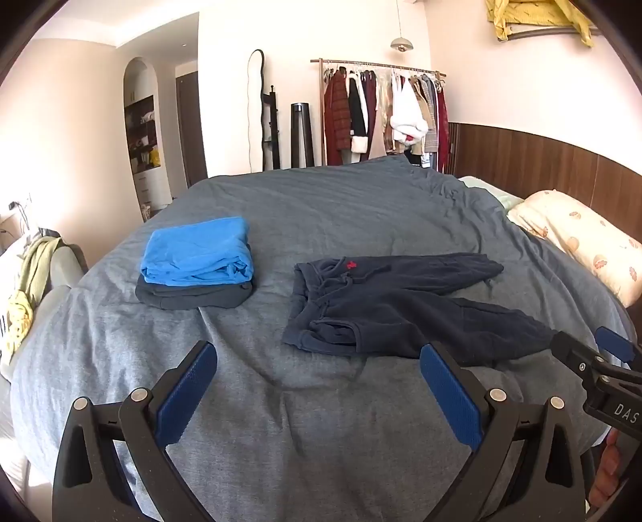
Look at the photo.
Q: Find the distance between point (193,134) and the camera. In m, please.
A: 2.809m
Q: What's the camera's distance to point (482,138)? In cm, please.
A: 114.3cm
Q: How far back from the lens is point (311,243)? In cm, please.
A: 62.5cm
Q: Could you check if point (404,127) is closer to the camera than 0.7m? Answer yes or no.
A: no
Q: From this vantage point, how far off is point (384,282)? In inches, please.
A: 18.5in
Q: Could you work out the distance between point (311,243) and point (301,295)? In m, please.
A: 0.216m
